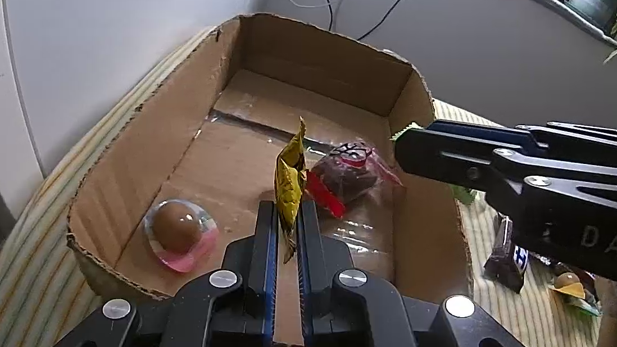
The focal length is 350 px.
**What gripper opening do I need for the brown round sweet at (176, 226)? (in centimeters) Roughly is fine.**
Roughly 3 cm.

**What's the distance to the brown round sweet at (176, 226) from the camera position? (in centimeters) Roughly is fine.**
Roughly 16 cm.

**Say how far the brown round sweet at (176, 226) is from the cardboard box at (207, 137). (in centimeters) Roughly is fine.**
Roughly 9 cm.

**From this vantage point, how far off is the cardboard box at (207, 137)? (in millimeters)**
Roughly 245 mm.

